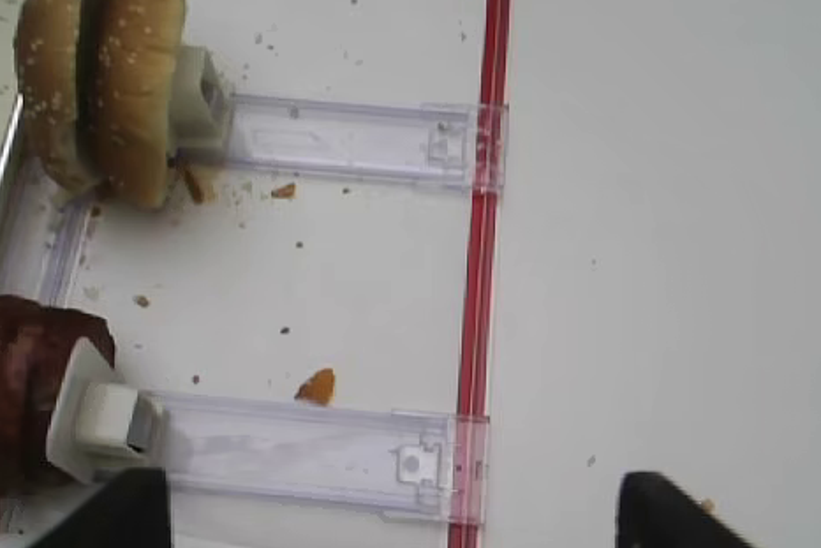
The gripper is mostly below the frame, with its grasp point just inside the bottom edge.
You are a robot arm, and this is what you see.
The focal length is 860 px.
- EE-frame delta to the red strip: Right 2.5 centimeters, then down 11.5 centimeters, then forward 15.1 centimeters.
